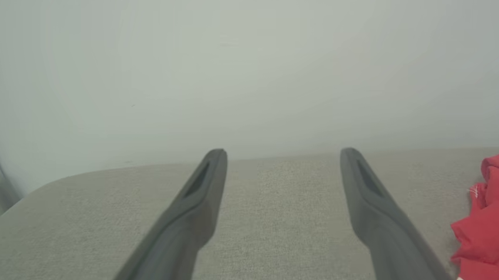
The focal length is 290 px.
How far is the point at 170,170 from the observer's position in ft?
1.580

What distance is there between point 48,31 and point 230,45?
13.56 inches

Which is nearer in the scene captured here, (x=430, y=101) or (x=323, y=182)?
(x=323, y=182)

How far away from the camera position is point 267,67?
0.601 metres

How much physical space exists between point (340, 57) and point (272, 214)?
1.292 ft

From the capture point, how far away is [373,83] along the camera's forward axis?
60.3 cm

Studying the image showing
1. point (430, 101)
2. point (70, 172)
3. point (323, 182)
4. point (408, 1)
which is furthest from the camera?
point (70, 172)

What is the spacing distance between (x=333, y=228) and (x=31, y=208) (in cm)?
40.1

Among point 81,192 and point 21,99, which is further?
point 21,99

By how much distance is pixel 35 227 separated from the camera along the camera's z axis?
0.381 m

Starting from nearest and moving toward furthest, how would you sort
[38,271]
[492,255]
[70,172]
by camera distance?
[492,255] < [38,271] < [70,172]

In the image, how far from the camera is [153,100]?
2.117 feet

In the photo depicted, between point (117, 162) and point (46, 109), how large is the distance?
178mm

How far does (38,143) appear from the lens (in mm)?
704

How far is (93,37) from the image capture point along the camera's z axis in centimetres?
59.6

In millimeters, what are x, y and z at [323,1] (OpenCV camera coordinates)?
(144, -270, 542)

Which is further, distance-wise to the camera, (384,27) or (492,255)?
(384,27)

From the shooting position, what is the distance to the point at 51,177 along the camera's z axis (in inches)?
29.23

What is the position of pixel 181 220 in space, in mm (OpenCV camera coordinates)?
(-17, 21, 78)

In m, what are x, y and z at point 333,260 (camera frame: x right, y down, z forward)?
(0.079, 0.116, 0.268)

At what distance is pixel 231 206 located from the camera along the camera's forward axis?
0.364 meters

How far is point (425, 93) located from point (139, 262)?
0.698 meters

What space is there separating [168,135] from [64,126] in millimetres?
218
